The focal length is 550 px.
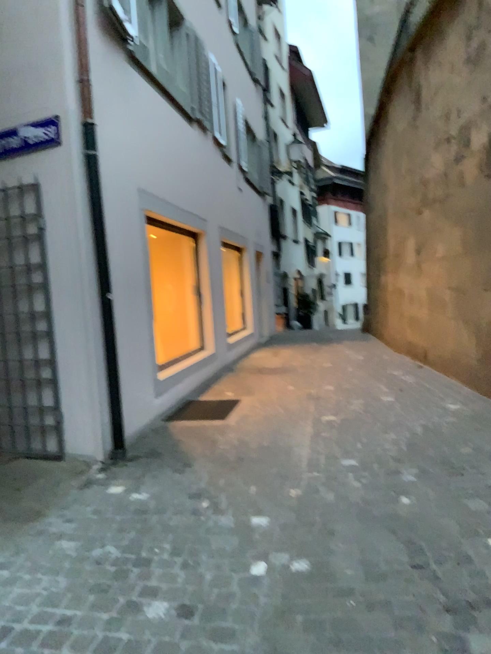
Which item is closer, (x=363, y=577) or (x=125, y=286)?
(x=363, y=577)

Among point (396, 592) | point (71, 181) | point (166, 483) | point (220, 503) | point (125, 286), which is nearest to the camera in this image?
point (396, 592)

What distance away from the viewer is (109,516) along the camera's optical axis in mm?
3162

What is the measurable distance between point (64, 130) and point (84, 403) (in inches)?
80.4

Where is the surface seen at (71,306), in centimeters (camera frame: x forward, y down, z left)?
(412, -10, 130)

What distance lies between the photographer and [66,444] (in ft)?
13.9

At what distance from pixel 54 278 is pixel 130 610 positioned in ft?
8.73

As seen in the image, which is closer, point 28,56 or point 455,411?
point 28,56

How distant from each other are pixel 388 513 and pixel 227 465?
4.44 ft

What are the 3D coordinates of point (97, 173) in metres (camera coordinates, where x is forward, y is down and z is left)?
(4.02, -1.08, 1.09)

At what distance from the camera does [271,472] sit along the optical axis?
3.79 m

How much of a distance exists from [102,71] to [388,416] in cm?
376

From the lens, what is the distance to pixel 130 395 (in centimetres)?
438

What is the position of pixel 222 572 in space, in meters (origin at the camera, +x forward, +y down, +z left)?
(2.49, 1.16, 0.10)

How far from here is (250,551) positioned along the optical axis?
267 cm

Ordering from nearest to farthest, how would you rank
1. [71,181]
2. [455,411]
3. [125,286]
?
[71,181] < [125,286] < [455,411]

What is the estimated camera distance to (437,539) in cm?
265

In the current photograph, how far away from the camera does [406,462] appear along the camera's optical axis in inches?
148

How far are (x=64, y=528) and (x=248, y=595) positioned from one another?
1244mm

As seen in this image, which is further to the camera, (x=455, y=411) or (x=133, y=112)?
(x=455, y=411)

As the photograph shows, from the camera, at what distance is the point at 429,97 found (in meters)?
1.67

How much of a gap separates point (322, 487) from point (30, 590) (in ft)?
5.85

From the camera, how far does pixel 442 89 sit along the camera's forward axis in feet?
5.32
